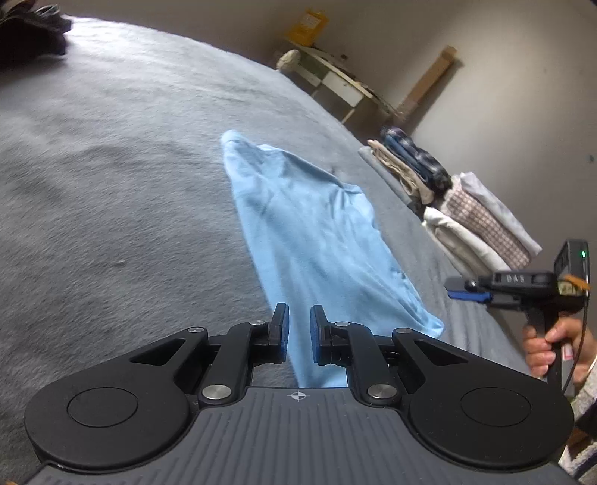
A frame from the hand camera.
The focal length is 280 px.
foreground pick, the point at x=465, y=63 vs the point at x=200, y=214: The point at x=200, y=214.
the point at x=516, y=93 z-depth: 119 cm.
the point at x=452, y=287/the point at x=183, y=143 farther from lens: The point at x=452, y=287.
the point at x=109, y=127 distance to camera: 21 cm.
